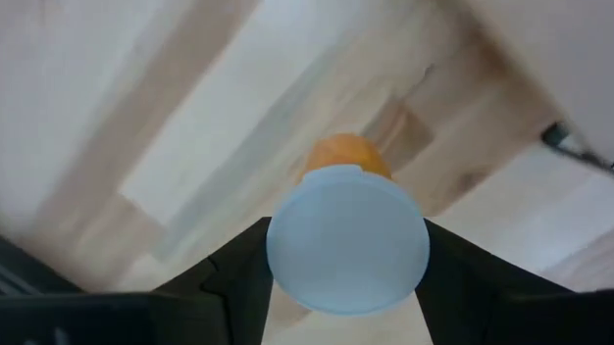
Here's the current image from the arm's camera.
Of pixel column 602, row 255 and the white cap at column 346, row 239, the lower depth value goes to the white cap at column 346, row 239.
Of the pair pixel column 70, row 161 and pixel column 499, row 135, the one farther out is pixel column 70, row 161.
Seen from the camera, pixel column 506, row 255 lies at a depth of 22.3 centimetres.
